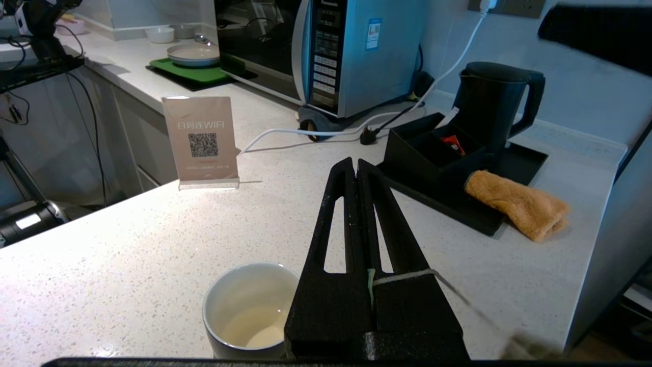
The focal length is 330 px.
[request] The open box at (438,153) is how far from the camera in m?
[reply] 0.617m
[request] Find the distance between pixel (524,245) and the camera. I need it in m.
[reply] 0.509m
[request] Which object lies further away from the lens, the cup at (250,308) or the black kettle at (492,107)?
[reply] The black kettle
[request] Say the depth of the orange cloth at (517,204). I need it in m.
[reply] 0.532m
